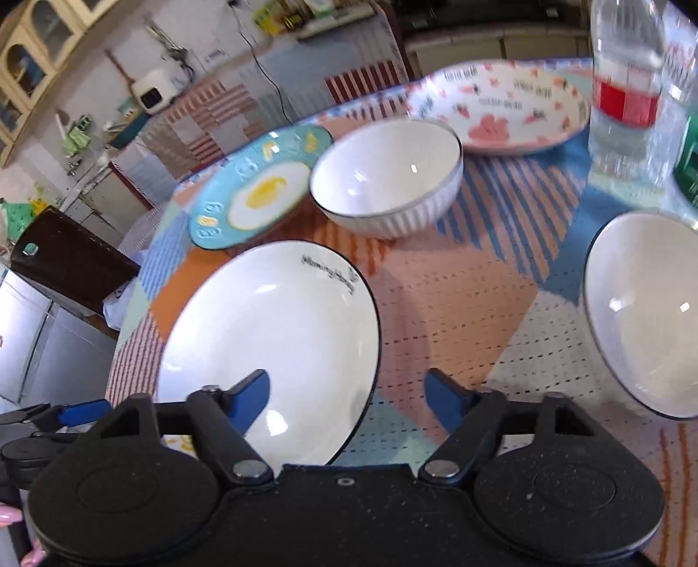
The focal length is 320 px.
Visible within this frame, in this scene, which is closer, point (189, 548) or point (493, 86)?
point (189, 548)

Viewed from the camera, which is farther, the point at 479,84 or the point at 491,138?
the point at 479,84

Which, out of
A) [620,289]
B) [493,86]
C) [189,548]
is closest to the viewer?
[189,548]

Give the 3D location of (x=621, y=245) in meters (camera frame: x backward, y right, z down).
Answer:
(-0.128, 0.152, -0.031)

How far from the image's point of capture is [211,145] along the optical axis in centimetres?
120.0

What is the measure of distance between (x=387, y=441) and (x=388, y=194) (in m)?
0.19

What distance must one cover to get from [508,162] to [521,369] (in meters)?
0.18

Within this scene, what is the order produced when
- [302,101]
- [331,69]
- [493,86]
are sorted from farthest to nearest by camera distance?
[302,101], [331,69], [493,86]

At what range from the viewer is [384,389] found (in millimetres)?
198

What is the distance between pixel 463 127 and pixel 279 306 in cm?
25.7

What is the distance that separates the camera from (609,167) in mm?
197

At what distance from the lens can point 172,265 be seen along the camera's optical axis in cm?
38.2

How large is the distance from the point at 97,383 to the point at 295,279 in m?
1.29

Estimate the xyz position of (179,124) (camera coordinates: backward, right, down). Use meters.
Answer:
(-1.087, -0.688, -0.741)

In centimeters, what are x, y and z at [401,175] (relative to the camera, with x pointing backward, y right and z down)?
(-25.6, 4.8, -10.6)

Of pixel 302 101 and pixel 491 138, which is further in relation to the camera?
pixel 302 101

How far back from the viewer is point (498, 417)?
7.5cm

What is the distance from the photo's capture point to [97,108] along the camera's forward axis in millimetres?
1250

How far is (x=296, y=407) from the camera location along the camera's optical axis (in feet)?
0.69

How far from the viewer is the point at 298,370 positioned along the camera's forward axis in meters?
0.22

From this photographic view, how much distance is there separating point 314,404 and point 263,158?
0.34 metres

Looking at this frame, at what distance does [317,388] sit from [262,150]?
1.114 feet

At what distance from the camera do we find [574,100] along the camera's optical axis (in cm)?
22.3
